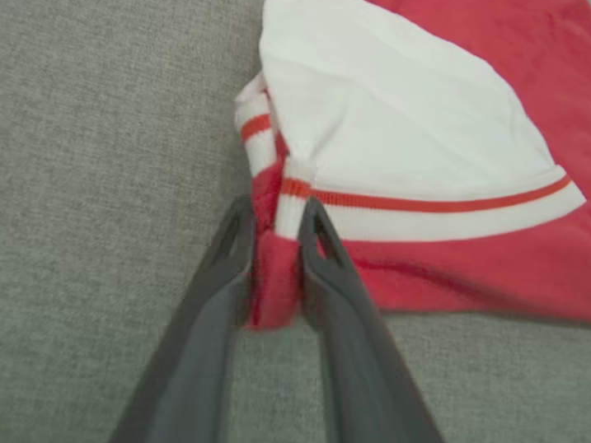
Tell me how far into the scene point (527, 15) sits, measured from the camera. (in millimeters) 252mm.
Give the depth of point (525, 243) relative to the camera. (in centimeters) 15.5cm.
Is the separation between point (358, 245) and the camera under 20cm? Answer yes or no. Yes.
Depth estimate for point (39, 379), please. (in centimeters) 9.2cm.
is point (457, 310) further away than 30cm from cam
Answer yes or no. No.
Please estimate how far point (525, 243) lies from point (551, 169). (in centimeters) 4.3cm.
